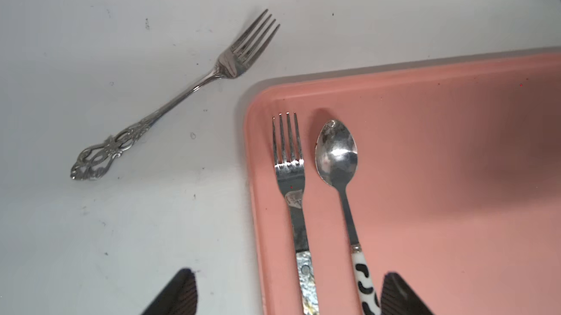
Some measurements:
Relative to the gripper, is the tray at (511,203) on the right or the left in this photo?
right
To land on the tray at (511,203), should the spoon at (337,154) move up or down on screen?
down
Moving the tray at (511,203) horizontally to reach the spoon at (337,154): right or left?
left
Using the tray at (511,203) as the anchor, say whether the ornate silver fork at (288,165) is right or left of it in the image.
left
